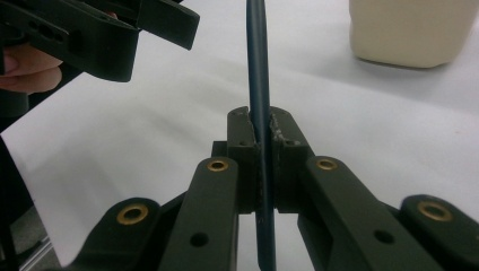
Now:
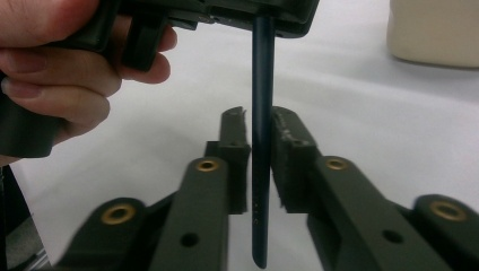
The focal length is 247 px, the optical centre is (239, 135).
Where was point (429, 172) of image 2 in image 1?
[370, 163]
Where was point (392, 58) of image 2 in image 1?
[355, 57]
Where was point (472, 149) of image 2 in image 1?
[407, 143]
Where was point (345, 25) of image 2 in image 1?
[320, 23]
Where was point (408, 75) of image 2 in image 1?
[367, 74]
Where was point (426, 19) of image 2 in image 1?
[379, 25]
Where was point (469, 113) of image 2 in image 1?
[411, 111]
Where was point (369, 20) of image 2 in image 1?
[342, 20]
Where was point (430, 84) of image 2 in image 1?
[385, 83]
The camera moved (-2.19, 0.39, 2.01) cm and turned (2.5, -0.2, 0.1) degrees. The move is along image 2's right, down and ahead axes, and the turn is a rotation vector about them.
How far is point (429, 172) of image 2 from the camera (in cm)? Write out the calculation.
Same point in image 1: (370, 163)
Lens distortion: small
Without the rotation = (370, 163) rotated by (-2.5, 0.2, -0.1) degrees = (372, 174)
Shift in x = 372 - 429 = -57 px
Pixels from centre = 372 - 239 = 133 px
Depth = (focal length · move right - pixels from centre · move ahead) / shift = (247 · (-2.19) - 133 · 2.01) / (-57) = (-540.93 - 267.33) / (-57) = -808.26 / (-57) = 14.2 cm
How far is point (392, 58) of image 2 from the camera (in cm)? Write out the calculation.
Same point in image 1: (355, 57)
Lens distortion: small
Without the rotation = (355, 57) rotated by (-2.5, 0.2, -0.1) degrees = (354, 68)
Shift in x = 354 - 392 = -38 px
Pixels from centre = 354 - 239 = 115 px
Depth = (focal length · move right - pixels from centre · move ahead) / shift = (247 · (-2.19) - 115 · 2.01) / (-38) = (-540.93 - 231.15) / (-38) = -772.08 / (-38) = 20.3 cm
